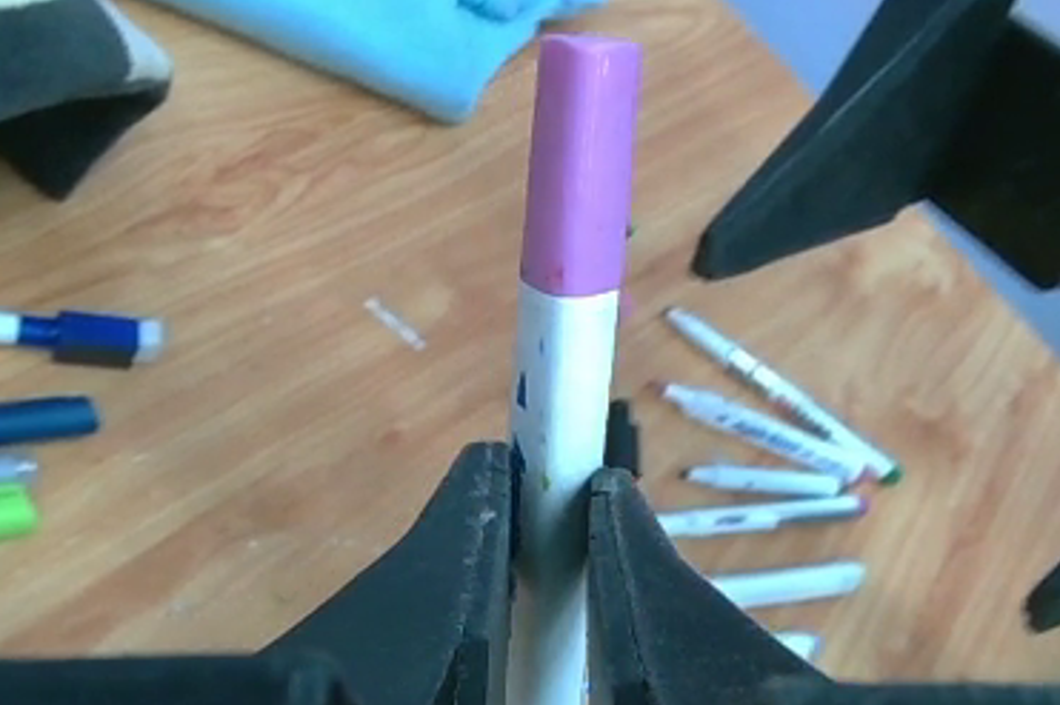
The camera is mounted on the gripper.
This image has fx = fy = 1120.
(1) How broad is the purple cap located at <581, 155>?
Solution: Around 1.2 centimeters.
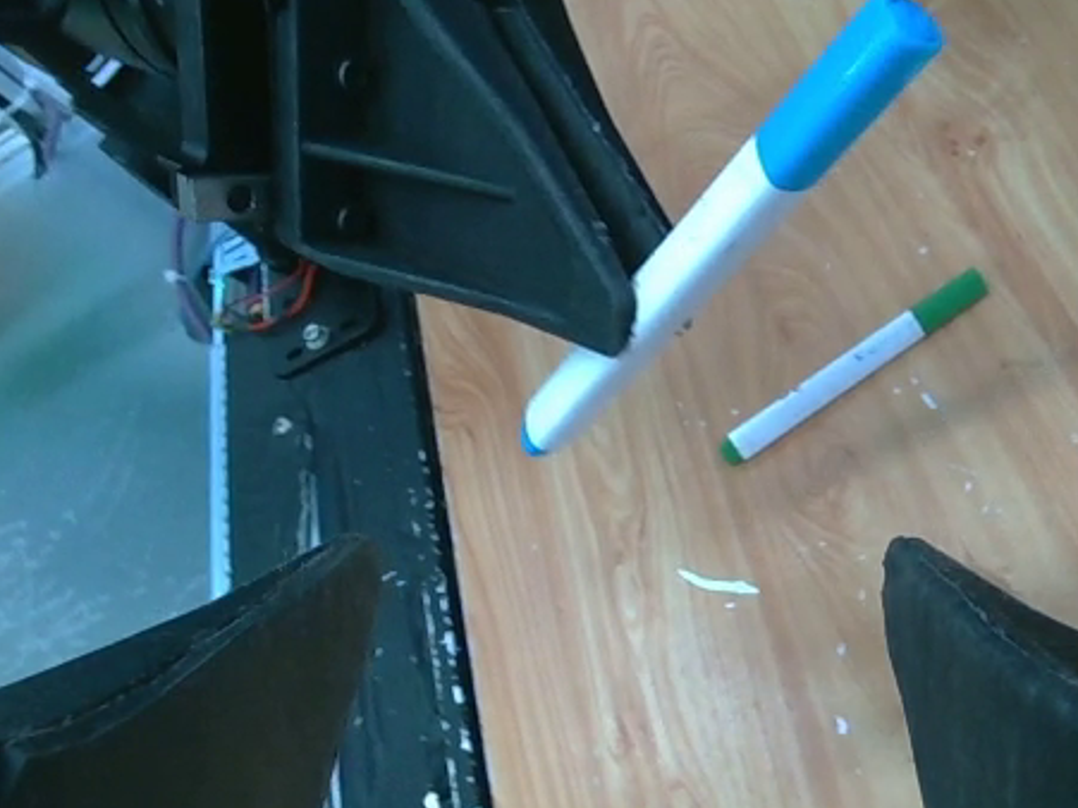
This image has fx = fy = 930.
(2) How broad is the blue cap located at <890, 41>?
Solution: Around 1.2 centimeters.
